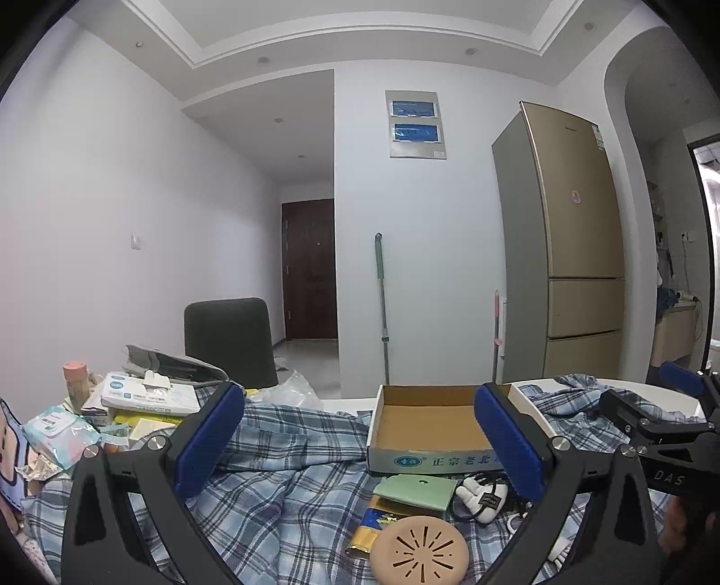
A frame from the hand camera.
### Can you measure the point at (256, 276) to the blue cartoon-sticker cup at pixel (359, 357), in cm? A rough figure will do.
This photo doesn't show any blue cartoon-sticker cup.

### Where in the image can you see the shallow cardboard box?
(428, 423)

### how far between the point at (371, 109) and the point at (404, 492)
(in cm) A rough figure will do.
Approx. 178 cm.

